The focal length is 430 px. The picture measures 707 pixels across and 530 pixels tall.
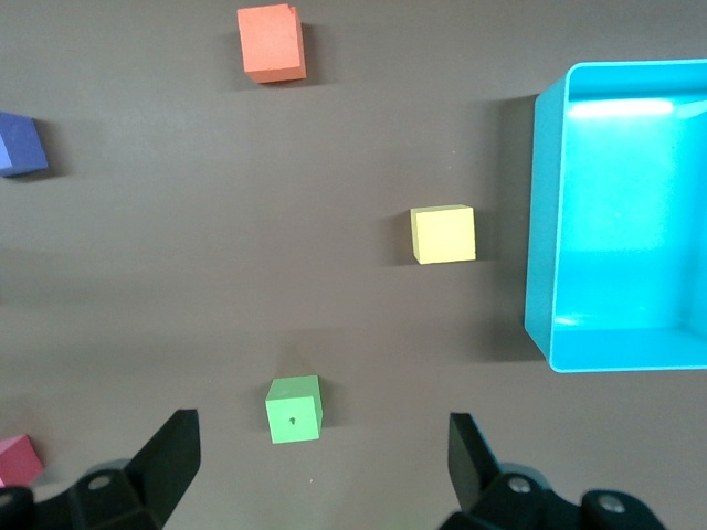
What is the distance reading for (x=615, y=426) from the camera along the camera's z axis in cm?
60.0

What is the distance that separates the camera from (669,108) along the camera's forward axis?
502mm

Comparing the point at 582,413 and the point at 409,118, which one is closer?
the point at 409,118

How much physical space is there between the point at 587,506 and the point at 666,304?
577 mm

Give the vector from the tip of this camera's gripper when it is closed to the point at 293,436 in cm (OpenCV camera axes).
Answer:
(-6.9, 15.5, 37.5)

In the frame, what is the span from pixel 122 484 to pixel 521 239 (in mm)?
521

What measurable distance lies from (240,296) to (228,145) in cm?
19.3

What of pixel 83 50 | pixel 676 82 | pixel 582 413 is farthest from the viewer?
pixel 582 413

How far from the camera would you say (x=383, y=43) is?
49.5 centimetres

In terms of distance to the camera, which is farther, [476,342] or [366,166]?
[476,342]

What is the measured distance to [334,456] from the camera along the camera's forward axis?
61.5 centimetres

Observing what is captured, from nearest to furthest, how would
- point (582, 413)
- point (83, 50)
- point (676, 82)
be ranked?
point (676, 82) < point (83, 50) < point (582, 413)

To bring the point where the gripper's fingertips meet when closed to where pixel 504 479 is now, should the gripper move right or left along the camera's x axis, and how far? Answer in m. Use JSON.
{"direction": "right", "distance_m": 0.048}

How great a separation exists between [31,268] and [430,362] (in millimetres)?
545

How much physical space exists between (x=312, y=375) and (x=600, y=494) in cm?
50.9

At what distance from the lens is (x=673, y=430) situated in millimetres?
600

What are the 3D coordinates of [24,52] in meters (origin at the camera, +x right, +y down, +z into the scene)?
(-0.392, -0.253, 0.502)

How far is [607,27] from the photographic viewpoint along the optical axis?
19.25 inches

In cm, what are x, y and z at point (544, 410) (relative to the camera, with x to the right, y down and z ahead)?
(26.3, 20.1, 59.5)

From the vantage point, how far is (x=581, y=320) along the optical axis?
1.838 feet

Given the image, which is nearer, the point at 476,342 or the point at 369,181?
the point at 369,181

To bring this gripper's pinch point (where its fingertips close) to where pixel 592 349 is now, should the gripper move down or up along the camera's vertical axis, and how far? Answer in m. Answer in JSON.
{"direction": "down", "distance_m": 0.039}

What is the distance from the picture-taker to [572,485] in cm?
62.2

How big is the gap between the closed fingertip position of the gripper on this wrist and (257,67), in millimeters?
400

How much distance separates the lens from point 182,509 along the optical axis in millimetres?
637

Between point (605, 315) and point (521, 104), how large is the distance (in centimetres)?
29.3

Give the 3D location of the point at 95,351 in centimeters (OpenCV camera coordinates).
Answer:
(-35.9, 11.7, 58.3)
